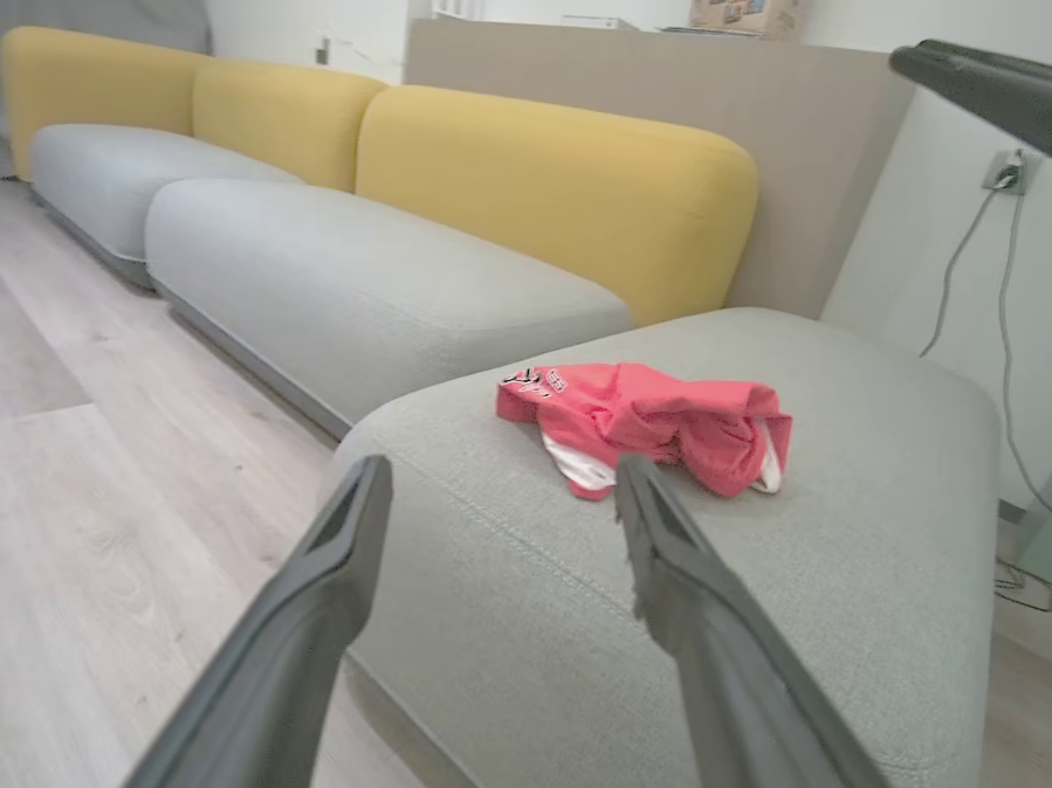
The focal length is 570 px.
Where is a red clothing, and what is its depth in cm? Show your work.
Location: (612, 410)
Edges: (542, 433), (790, 426)
Apparent span = √((790 − 542)² + (433 − 426)²) = 248 px
Physical span ≈ 20.4 cm
Distance = focal length × physical span ÷ apparent span = 570 × 20.4 ÷ 248 = 46.9 cm
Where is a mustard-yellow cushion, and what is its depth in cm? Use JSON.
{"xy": [612, 194], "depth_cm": 121.4}
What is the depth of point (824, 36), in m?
1.302
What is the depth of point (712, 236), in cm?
117.5
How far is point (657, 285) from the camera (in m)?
1.186
